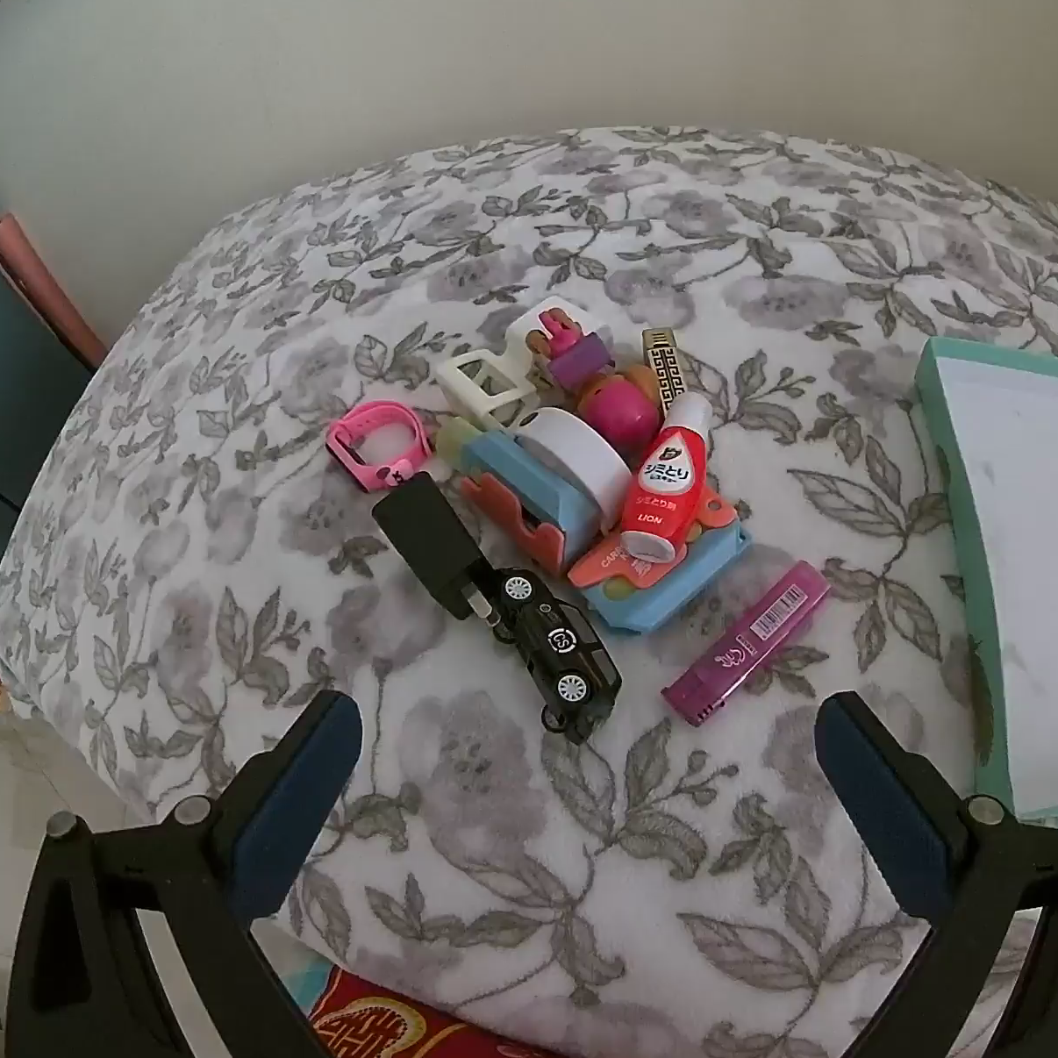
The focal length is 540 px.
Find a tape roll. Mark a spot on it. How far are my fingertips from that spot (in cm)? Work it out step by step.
Where the fingertips would meet: pixel (583, 682), depth: about 13.1 cm
Tape roll: pixel (550, 435), depth: about 21.2 cm
Forward = object depth - fingertip depth = 21.2 - 13.1 = 8.1 cm
Right of the fingertips: about -1.3 cm
Down from the fingertips: about -7.7 cm
Straight-line distance = sqrt(forward^2 + right^2 + down^2) = sqrt(8.1^2 + (-1.3)^2 + (-7.7)^2) = 11.3 cm
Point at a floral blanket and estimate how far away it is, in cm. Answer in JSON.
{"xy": [667, 898], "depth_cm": 16.8}
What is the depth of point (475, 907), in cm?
17.5
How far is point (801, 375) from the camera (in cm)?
26.2
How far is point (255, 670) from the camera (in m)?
0.238
